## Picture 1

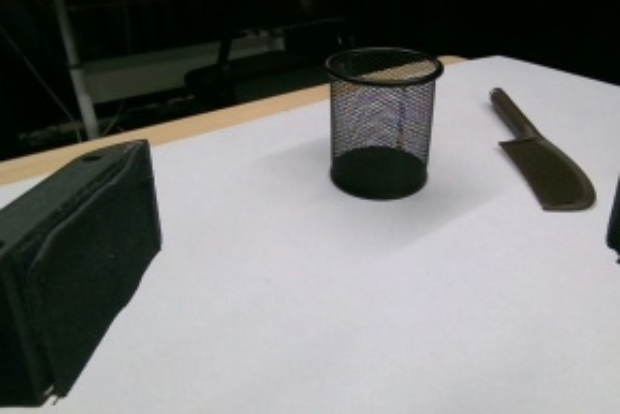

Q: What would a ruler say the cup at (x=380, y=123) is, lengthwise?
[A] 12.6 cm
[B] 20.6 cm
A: [A] 12.6 cm
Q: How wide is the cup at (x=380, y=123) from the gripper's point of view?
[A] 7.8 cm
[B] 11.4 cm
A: [A] 7.8 cm
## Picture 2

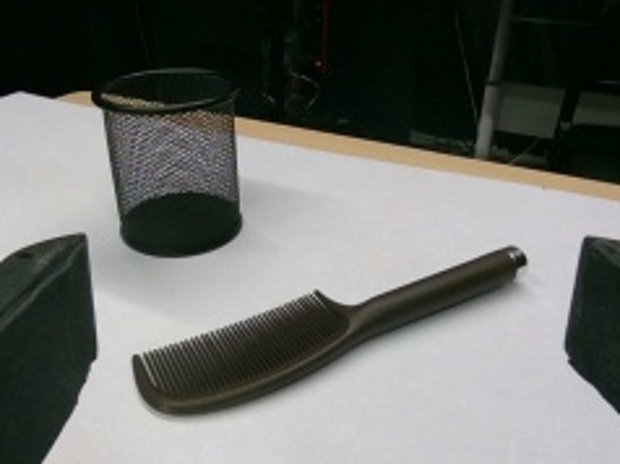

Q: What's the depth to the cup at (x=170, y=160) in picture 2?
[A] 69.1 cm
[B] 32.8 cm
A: [B] 32.8 cm
